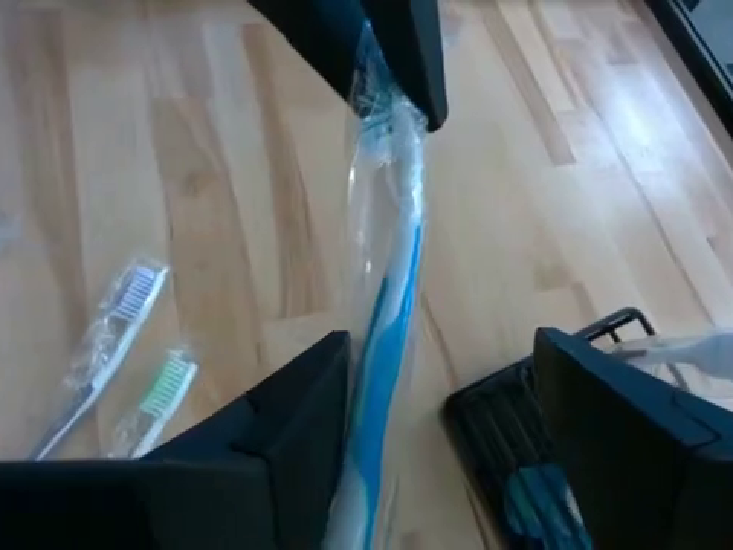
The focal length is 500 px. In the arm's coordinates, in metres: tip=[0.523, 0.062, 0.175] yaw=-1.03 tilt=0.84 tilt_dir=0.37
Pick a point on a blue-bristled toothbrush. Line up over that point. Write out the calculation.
Blue-bristled toothbrush: at (110, 335)
Where the gripper would land: (360, 451)
Error right in the image ≈ -0.133 m
Error up in the image ≈ 0.051 m
Image right, in the arm's axes = (cos(yaw), sin(yaw)) = (cos(-1.03), sin(-1.03)) = (0.515, -0.857)
Image up, in the arm's axes = (-sin(yaw), cos(yaw)) = (0.857, 0.515)
Move = error right × image right + error up × image up = -0.133 × (0.515, -0.857) + 0.051 × (0.857, 0.515) = (-0.025, 0.140) m
Goal = tip + move = (0.523, 0.062) + (-0.025, 0.140) = (0.498, 0.202) m
Distance to move = √((-0.025)² + 0.140²) = 0.142 m
Lined up already (within 0.02 m)? 0.142 ≥ 0.02, so no
